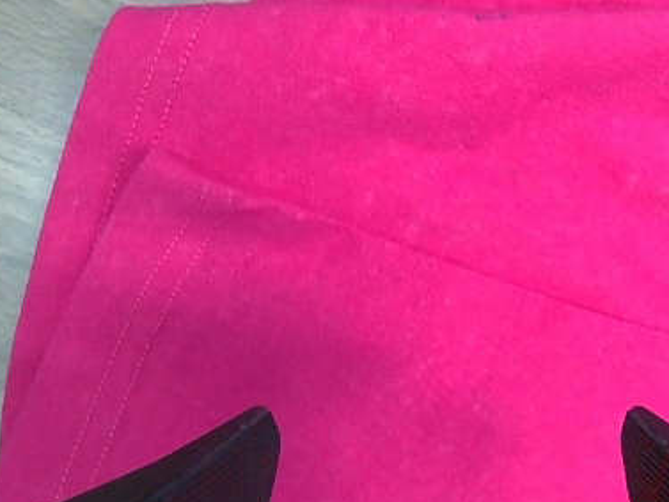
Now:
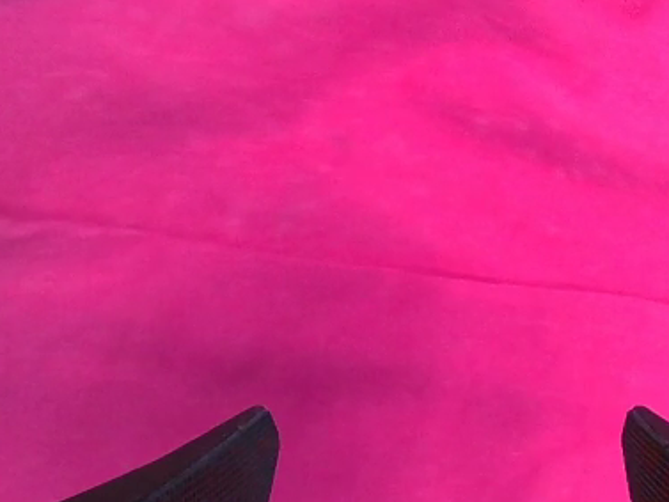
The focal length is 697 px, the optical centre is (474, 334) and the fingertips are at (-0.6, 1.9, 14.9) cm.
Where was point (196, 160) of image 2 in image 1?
[396, 168]
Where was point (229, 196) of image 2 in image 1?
[415, 204]
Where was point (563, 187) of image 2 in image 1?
out of view
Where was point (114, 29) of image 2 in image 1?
[362, 45]
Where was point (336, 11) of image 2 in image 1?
[540, 63]
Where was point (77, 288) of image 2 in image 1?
[278, 262]
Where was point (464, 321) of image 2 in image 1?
[589, 351]
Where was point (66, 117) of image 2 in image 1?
[303, 112]
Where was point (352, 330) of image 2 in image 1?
[495, 342]
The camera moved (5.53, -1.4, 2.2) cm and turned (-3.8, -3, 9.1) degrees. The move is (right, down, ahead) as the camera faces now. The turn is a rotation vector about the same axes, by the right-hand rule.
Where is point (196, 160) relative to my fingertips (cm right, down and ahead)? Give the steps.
Match in image 1: (396, 168)
Lens distortion: small
Without the rotation = (396, 168) rotated by (3.8, 3, -9.1) degrees = (402, 131)
Shift in x = 402 - 196 = 206 px
Pixels from centre = 402 - 474 = -72 px
Depth = (focal length * move right - pixels from centre * move ahead) / shift = (697 * 5.53 - (-72) * 2.2) / 206 = (3854.41 - (-158.4)) / 206 = 4012.81 / 206 = 19.5 cm
Right of the camera = (x - centre x) * depth / focal length = (196 - 474) * 19.5 / 697 = -7.8 cm
Down from the camera = (y - centre y) * depth / focal length = (160 - 334) * 19.5 / 697 = -4.9 cm
From the fingertips = (right, down, depth) - fingertips = (-7.8, -4.9, 19.5) - (-0.6, 1.9, 14.9) = (-7.2, -6.8, 4.6) cm
Between the fingers? no
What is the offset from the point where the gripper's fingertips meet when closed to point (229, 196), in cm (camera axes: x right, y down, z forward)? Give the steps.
Match in image 1: (415, 204)
Lens distortion: small
Without the rotation = (415, 204) rotated by (3.8, 3, -9.1) degrees = (427, 165)
Shift in x = 427 - 229 = 198 px
Pixels from centre = 427 - 474 = -47 px
Depth = (focal length * move right - pixels from centre * move ahead) / shift = (697 * 5.53 - (-47) * 2.2) / 198 = (3854.41 - (-103.4)) / 198 = 3957.81 / 198 = 20.0 cm
Right of the camera = (x - centre x) * depth / focal length = (229 - 474) * 20.0 / 697 = -7.0 cm
Down from the camera = (y - centre y) * depth / focal length = (196 - 334) * 20.0 / 697 = -4.0 cm
From the fingertips = (right, down, depth) - fingertips = (-7.0, -4.0, 20.0) - (-0.6, 1.9, 14.9) = (-6.4, -5.9, 5.1) cm
Between the fingers? no
